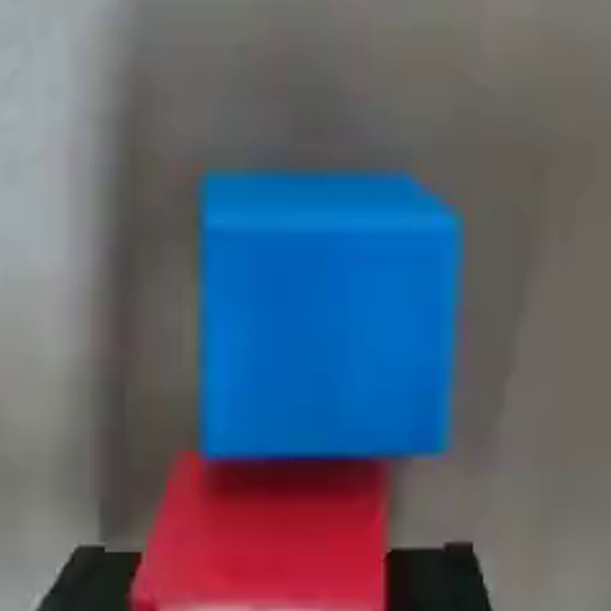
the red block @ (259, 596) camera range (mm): 119
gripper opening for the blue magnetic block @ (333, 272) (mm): 34
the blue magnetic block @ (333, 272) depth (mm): 132
